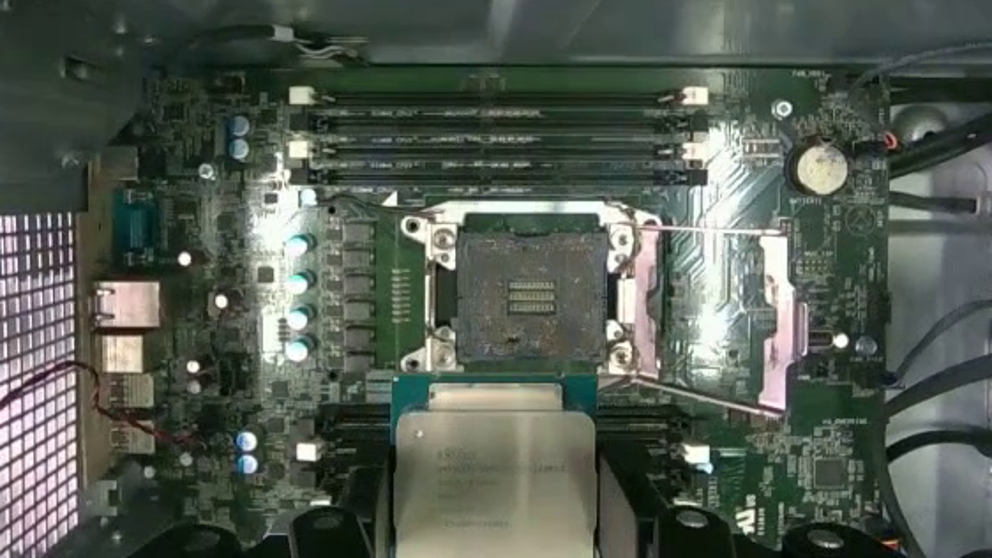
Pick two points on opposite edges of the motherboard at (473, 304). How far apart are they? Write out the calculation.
Real size ≈ 30.2 cm
Endpoints: (99, 303), (887, 306)
Apparent size = √((887 − 99)² + (306 − 303)²) = 788 px
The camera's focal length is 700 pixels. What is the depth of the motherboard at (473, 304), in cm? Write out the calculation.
Distance from the camera = focal length × real size ÷ apparent size = 700 × 30.2 ÷ 788 = 26.8 cm
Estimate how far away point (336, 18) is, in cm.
21.9
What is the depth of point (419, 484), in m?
0.15
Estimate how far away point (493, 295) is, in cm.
27.8
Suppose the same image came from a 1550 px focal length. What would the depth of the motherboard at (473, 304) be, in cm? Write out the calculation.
Distance from the camera = focal length × real size ÷ apparent size = 1550 × 30.2 ÷ 788 = 59.4 cm
